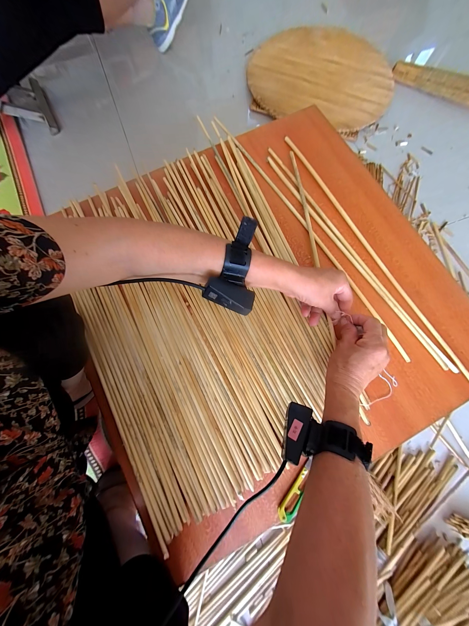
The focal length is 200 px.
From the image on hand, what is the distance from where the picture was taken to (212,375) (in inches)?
13.95

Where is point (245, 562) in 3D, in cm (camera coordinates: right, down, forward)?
(2.7, 62.2, 50.1)

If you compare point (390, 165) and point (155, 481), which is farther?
point (390, 165)

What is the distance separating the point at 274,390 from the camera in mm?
347

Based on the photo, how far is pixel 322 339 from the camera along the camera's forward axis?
0.366 m

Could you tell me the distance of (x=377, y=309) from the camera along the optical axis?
387 millimetres

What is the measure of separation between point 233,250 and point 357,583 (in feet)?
1.096

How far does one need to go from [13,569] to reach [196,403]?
0.220 meters

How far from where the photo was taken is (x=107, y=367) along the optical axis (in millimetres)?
355

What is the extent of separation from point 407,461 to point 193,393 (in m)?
0.629

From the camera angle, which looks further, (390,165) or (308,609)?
(390,165)

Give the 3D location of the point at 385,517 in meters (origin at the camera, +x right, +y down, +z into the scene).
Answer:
(0.373, 0.503, 0.494)

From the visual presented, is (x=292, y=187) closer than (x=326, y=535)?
No

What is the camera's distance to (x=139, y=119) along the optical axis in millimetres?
1090

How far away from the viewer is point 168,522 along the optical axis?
311mm

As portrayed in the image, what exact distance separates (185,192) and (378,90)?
98.0 centimetres

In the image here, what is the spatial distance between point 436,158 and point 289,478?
1166mm

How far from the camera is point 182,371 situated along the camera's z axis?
0.355m

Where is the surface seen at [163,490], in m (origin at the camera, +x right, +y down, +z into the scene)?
(-0.114, 0.282, 0.320)

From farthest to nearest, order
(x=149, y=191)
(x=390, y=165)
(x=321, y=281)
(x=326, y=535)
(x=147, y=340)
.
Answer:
(x=390, y=165) > (x=149, y=191) > (x=147, y=340) > (x=321, y=281) > (x=326, y=535)

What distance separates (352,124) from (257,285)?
93.9 centimetres

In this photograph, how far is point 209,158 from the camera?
464 millimetres

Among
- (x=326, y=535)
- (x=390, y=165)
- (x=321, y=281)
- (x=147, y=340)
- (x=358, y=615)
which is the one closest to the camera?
(x=358, y=615)
